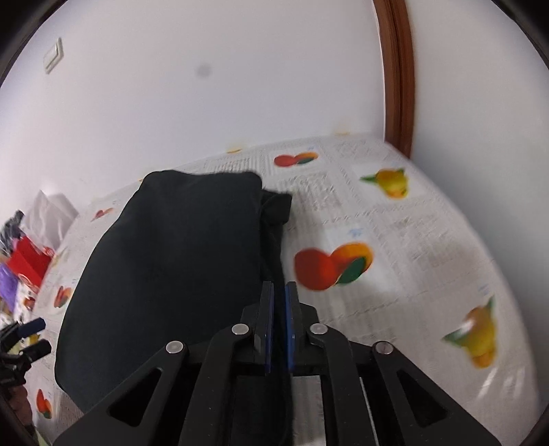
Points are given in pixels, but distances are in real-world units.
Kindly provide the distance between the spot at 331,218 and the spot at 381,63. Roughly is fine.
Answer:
41 cm
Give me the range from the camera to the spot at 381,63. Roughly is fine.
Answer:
33 cm
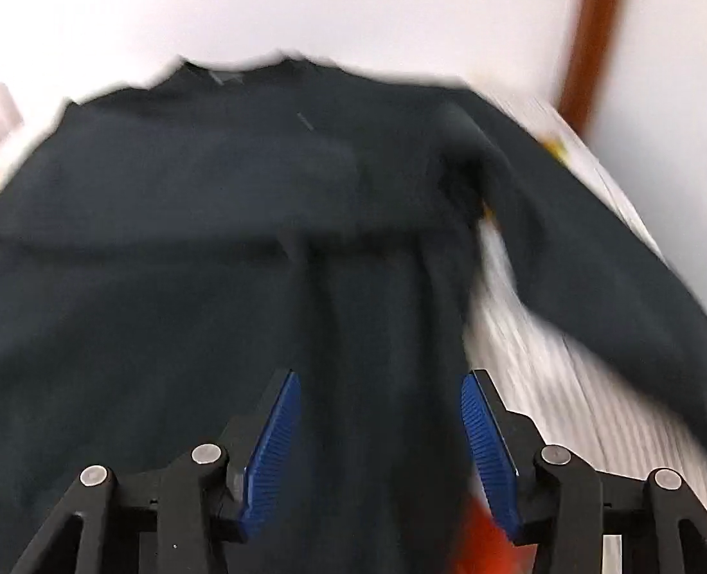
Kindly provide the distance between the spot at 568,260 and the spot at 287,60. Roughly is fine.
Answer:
43 cm
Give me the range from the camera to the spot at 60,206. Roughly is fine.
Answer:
32 cm
